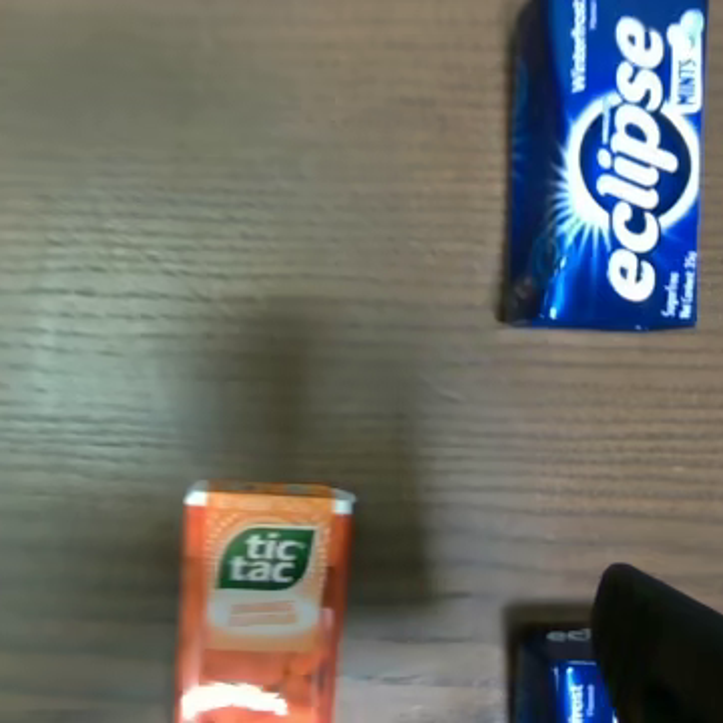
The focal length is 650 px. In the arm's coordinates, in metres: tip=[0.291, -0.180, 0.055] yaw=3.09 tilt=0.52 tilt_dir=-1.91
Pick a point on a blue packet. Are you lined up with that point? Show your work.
Blue packet: pixel (611, 53)
Where the gripper would land: (239, 516)
Gap right in the picture ≈ 0.078 m
Gap up in the picture ≈ 0.106 m
Picture right, in the arm's axes = (cos(yaw), sin(yaw)) = (cos(3.09), sin(3.09)) = (-0.999, 0.052)
Picture up, in the arm's axes = (-sin(yaw), cos(yaw)) = (-0.052, -0.999)
Move = gap right * picture right + gap up * picture up = 0.078 * (-0.999, 0.052) + 0.106 * (-0.052, -0.999) = (-0.083, -0.102) m
New position = tip + move = (0.291, -0.180) + (-0.083, -0.102) = (0.208, -0.282) m
Distance to move = sqrt((-0.083)^2 + (-0.102)^2) = 0.132 m
Lined up (within 0.02 m)? 0.132 >= 0.02, so no
